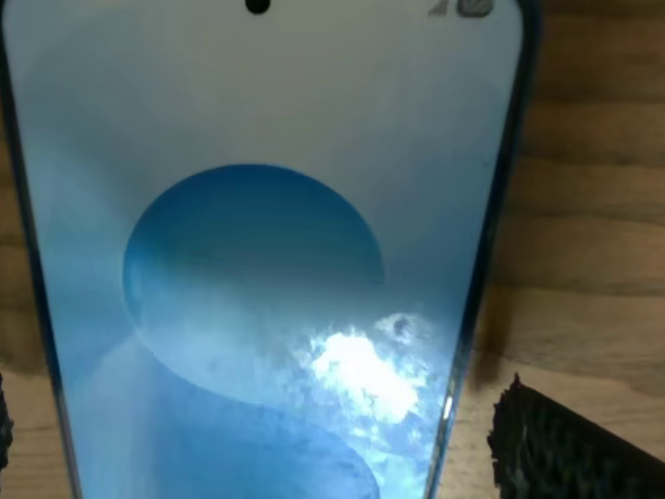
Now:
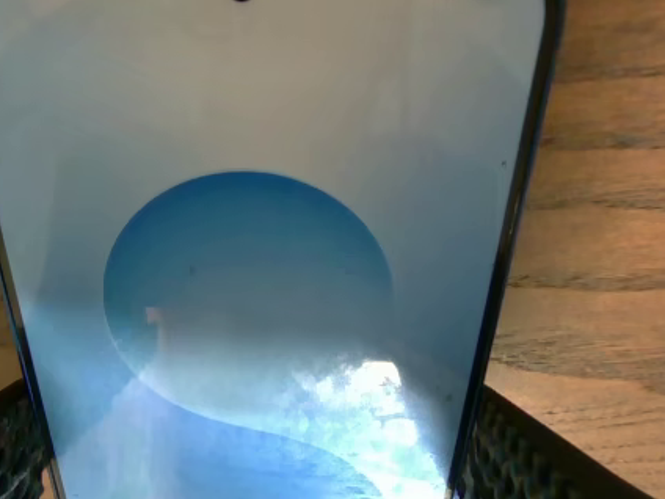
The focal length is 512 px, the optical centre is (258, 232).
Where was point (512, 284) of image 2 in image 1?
[513, 283]
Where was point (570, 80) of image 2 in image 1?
[580, 102]
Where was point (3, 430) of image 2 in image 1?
on the gripper
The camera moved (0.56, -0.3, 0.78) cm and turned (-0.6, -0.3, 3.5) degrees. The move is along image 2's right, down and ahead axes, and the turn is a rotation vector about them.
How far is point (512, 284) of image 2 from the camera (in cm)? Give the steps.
Match in image 1: (513, 283)
Lens distortion: small
Corrected for the turn = (513, 283) rotated by (0.6, 0.3, -3.5) degrees = (519, 262)
Shift in y = 262 − 284 = -22 px
Pixels from centre = 262 − 232 = 30 px
Depth = (focal length × move down − pixels from centre × move ahead) / shift = (512 × (-0.3) − 30 × 0.78) / (-22) = (-153.6 − 23.4) / (-22) = -177 / (-22) = 8.0 cm
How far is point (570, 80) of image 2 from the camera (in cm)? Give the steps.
Match in image 1: (580, 102)
Lens distortion: small
Corrected for the turn = (580, 102) rotated by (0.6, 0.3, -3.5) degrees = (576, 76)
Shift in x = 576 − 570 = 6 px, too small to triangulate
Depth by eye ≈ 7.1 cm
